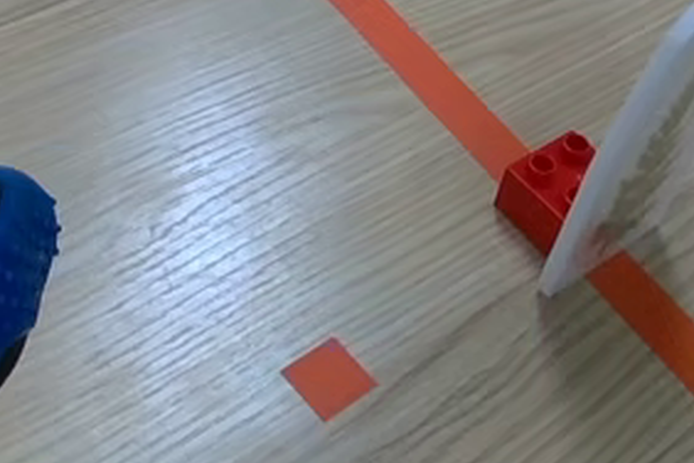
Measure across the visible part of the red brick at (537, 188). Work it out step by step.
True size ≈ 3.5 cm
Opposite edges: (518, 230), (562, 136)
Size in pixels = sqrt((562 - 518)^2 + (230 - 136)^2) = 104 px
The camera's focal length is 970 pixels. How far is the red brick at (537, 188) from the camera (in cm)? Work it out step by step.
Distance from the camera = focal length * true size / size in pixels = 970 * 3.5 / 104 = 32.6 cm
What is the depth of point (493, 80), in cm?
35.9
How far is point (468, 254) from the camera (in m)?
0.310
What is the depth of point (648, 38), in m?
0.386
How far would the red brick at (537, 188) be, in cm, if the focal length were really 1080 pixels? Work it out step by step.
Distance from the camera = focal length * true size / size in pixels = 1080 * 3.5 / 104 = 36.3 cm
